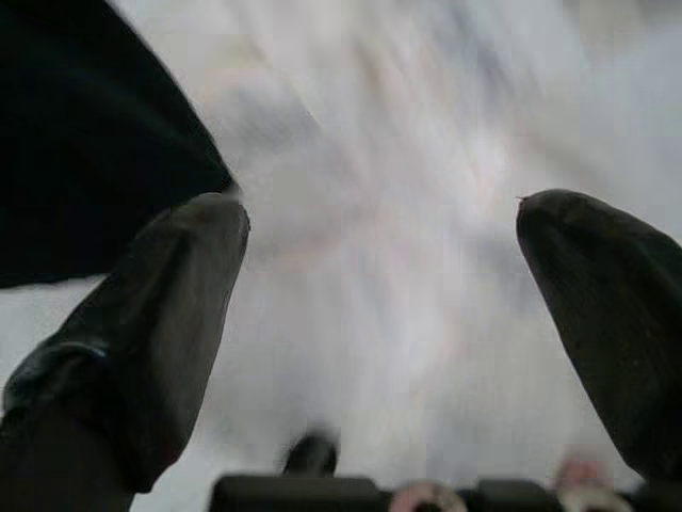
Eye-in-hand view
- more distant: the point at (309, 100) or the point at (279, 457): the point at (309, 100)
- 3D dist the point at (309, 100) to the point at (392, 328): 403 mm
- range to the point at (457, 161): 721 mm
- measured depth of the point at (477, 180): 718 mm
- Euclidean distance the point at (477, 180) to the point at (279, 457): 525 mm
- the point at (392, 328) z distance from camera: 647 mm
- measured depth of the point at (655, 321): 63 mm
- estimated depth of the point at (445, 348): 644 mm
